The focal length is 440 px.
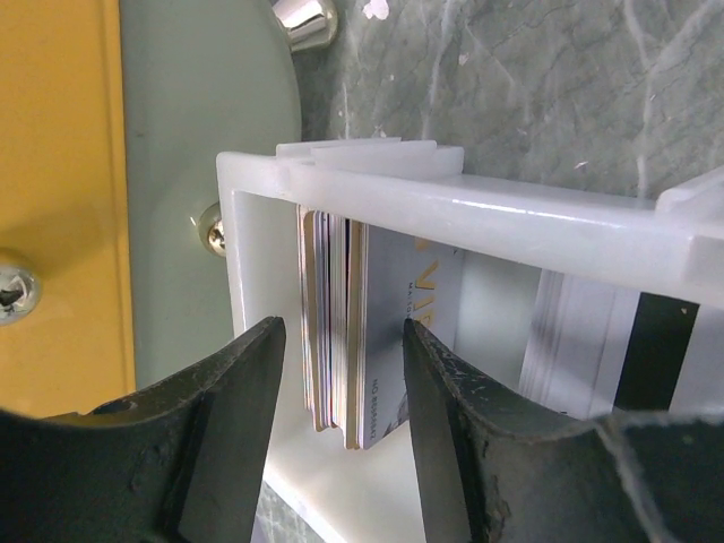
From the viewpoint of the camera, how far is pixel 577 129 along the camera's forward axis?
0.434 ft

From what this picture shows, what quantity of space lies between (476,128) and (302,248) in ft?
0.245

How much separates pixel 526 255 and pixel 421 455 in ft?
0.193

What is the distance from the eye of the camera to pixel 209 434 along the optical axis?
0.078 metres

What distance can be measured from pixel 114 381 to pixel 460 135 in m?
0.175

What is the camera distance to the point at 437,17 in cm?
15.6

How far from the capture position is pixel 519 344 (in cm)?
16.1

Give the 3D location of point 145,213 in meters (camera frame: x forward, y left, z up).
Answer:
(0.154, 0.075, 0.021)

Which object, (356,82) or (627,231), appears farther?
(356,82)

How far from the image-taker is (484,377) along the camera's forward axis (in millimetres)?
94

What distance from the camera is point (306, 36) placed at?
177 millimetres

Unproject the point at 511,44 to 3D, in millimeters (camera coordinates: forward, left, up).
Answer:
(140, -48, 73)

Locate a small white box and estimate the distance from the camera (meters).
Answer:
(453, 204), 0.080 meters

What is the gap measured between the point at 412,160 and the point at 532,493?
0.112m

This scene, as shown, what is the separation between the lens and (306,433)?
6.93 inches

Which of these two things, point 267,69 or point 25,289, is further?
point 267,69

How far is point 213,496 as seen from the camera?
8.1 cm

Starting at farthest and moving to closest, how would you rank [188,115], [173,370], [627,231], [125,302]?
[173,370], [125,302], [188,115], [627,231]
